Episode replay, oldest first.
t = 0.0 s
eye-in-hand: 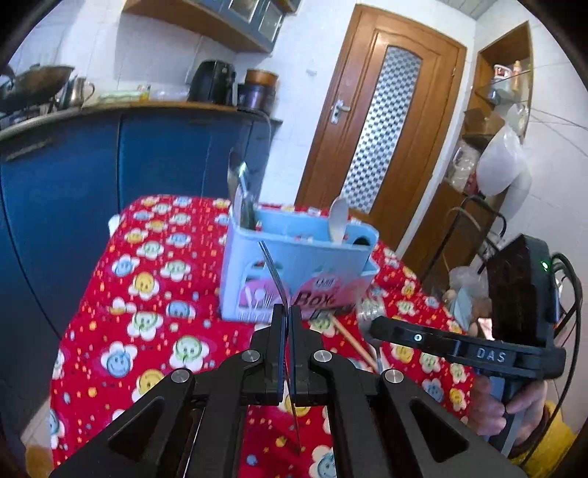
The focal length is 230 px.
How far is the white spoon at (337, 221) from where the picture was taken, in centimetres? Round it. 27
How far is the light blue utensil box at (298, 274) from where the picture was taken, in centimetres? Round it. 22
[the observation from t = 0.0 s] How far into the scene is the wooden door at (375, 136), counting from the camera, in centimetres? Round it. 131
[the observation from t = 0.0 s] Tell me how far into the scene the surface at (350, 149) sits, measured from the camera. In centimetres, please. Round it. 140
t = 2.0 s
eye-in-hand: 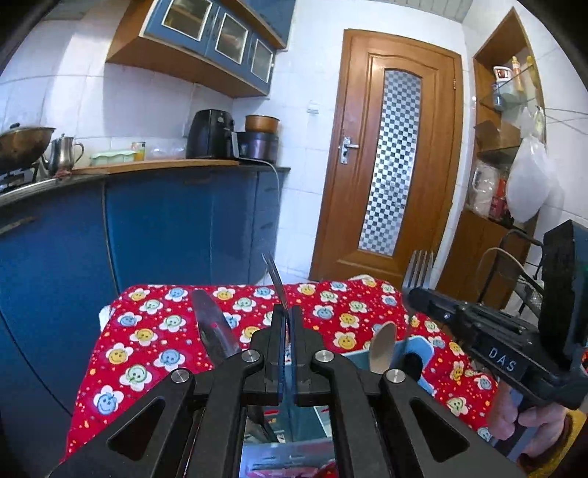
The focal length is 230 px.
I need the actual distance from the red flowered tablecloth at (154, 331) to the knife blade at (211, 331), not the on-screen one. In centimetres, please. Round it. 23
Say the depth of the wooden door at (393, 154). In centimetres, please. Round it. 123
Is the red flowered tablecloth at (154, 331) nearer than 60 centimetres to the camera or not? Yep.
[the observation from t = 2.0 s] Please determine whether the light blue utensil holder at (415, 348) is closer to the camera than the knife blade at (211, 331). Nope.
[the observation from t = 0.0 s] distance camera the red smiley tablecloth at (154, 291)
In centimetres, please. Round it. 24
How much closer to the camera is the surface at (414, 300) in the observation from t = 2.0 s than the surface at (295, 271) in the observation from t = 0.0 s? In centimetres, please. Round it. 6
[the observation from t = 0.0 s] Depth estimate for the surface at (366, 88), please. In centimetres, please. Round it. 116
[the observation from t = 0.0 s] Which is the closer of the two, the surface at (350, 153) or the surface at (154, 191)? surface at (154, 191)
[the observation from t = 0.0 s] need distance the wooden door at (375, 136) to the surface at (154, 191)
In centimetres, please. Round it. 135
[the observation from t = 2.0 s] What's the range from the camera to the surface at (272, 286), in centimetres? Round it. 44
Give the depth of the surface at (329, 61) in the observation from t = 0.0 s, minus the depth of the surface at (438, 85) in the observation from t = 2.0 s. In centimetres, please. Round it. 20
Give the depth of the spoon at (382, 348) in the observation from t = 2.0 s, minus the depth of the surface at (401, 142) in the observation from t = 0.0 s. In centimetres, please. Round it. -112
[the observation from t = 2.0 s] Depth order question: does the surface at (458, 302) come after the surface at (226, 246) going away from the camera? Nope.
